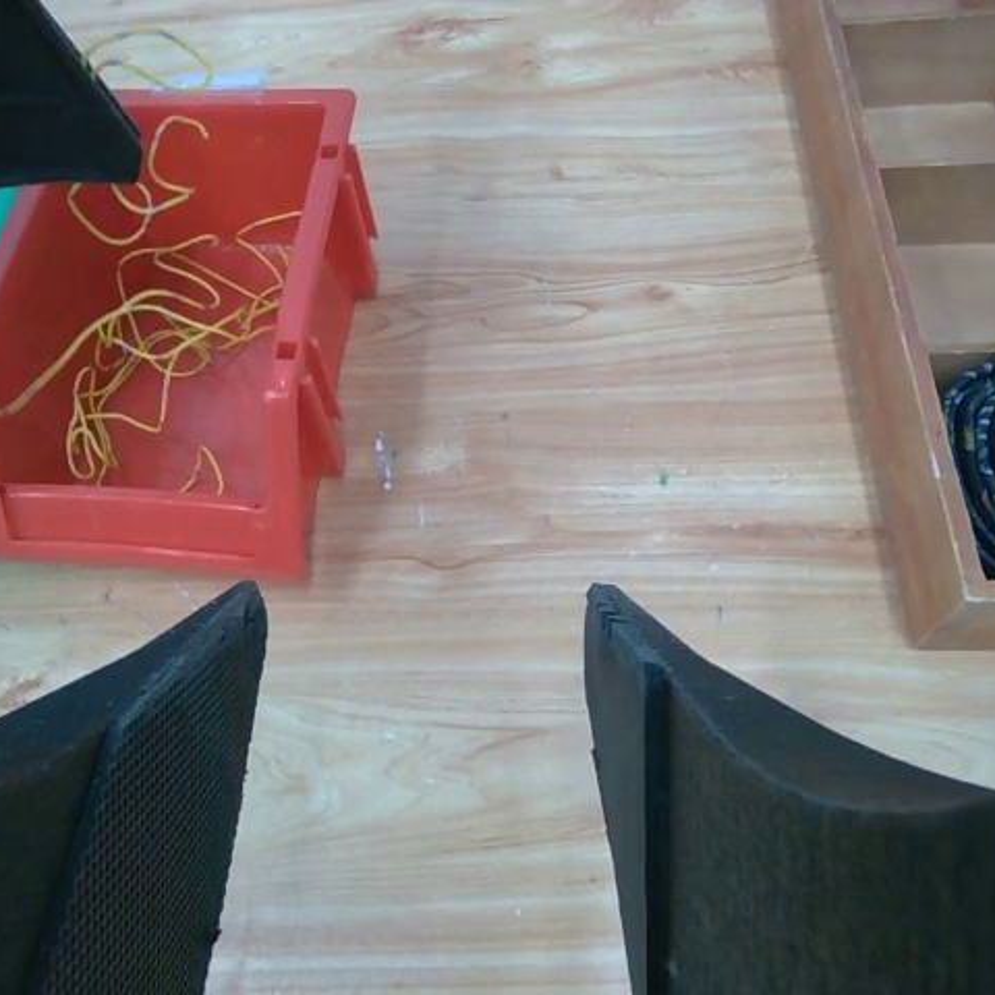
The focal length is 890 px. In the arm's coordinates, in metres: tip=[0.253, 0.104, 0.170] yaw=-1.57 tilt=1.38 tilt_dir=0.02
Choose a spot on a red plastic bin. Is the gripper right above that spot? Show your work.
Red plastic bin: at (272, 164)
Spot straight below the gripper: (499, 794)
Error right in the image: about -0.085 m
Error up in the image: about 0.237 m
Image right, in the arm's axes = (cos(yaw), sin(yaw)) = (cos(-1.57), sin(-1.57)) = (0.001, -1.000)
Image up, in the arm's axes = (-sin(yaw), cos(yaw)) = (1.000, 0.001)
Move = error right * image right + error up * image up = -0.085 * (0.001, -1.000) + 0.237 * (1.000, 0.001) = (0.237, 0.085) m
Goal = tip + move = (0.253, 0.104) + (0.237, 0.085) = (0.490, 0.189) m
Length of the move = sqrt(0.237^2 + 0.085^2) = 0.252 m
Lined up (within 0.02 m)? 0.252 >= 0.02, so no
